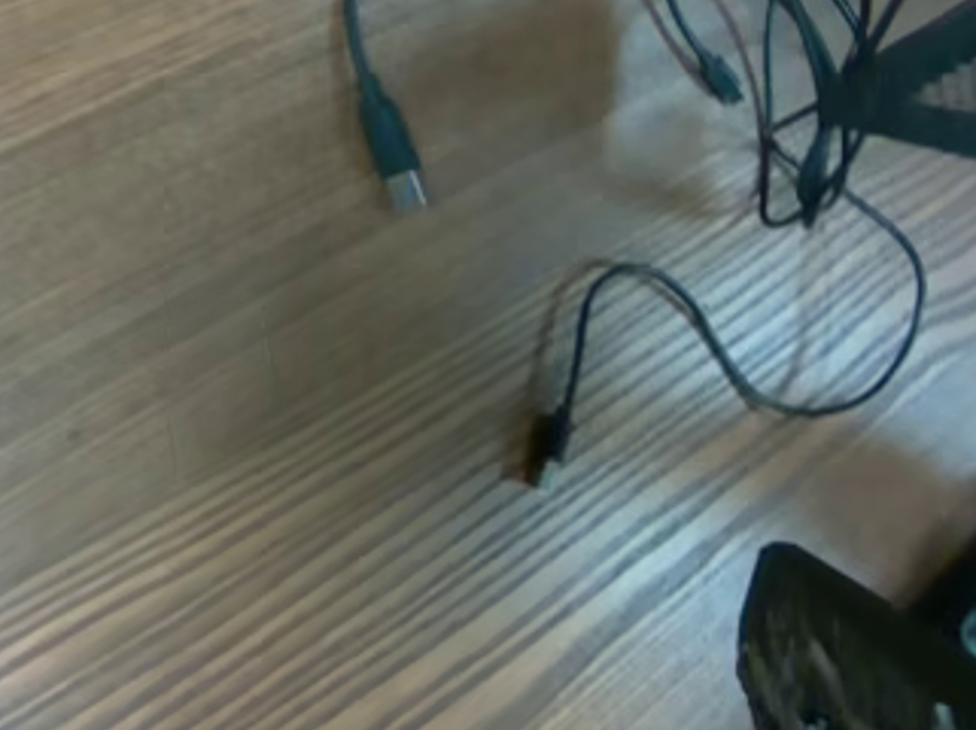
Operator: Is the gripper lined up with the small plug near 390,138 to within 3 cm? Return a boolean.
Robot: False
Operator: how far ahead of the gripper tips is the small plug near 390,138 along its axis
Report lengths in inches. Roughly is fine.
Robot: About 10 in, forward only.
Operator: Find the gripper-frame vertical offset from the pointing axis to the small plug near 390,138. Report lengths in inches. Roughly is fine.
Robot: You'd move 2 in down.
